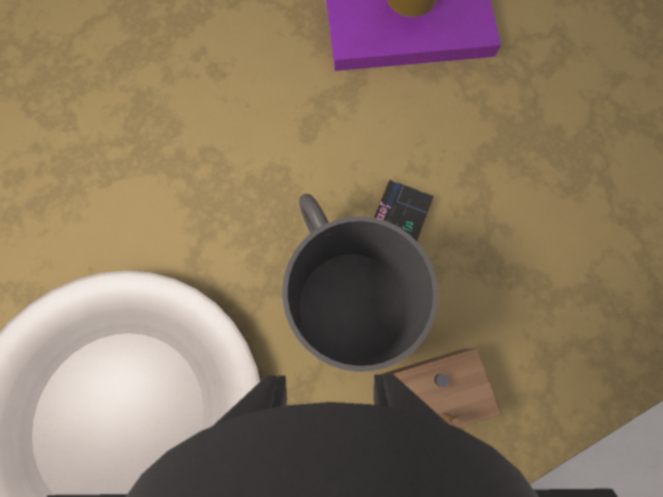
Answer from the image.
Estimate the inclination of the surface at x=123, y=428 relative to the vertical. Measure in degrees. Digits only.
90
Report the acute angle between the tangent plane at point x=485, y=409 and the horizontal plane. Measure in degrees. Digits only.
0
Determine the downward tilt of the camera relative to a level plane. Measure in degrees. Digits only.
76
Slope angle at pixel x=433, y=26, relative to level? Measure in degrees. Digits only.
0
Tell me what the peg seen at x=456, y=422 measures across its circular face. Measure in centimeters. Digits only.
0.5
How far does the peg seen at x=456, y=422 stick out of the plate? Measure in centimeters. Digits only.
2.4
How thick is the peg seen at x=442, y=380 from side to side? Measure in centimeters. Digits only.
0.9
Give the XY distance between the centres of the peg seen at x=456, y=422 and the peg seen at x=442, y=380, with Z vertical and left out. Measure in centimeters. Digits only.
2.4
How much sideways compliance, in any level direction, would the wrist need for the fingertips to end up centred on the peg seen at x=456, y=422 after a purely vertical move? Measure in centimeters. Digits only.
8.6
